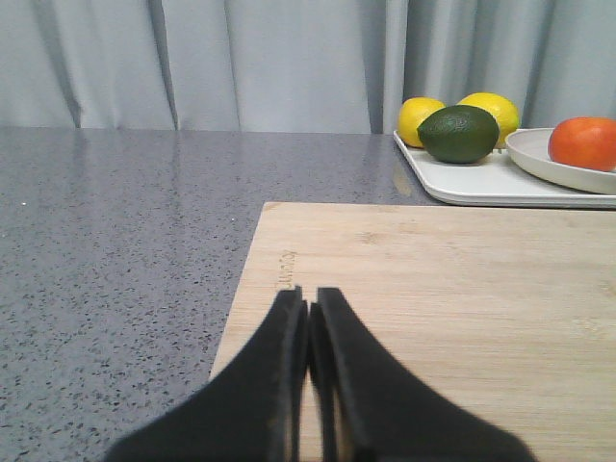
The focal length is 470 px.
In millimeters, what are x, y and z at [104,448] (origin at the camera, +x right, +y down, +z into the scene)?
(-79, 92, 184)

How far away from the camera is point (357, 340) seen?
0.300 ft

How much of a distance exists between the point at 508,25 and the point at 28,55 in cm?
64.7

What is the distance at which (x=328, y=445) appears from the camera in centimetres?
8.8

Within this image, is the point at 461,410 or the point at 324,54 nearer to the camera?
the point at 461,410

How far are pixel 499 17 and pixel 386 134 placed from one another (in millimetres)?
220

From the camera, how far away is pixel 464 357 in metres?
0.22

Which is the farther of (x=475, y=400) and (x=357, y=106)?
(x=357, y=106)

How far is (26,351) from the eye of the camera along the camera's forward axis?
0.775ft

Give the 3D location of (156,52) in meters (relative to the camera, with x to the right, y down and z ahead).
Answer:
(-0.202, -0.208, 0.629)

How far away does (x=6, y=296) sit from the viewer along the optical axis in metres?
0.28

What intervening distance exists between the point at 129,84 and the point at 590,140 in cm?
55.9

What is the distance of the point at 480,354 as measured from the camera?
8.66 inches

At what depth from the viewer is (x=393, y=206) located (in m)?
0.38

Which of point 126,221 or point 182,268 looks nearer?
point 182,268

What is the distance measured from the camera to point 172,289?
292 millimetres

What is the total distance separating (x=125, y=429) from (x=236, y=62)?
1.760ft

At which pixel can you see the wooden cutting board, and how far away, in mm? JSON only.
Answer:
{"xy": [433, 288], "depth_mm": 272}
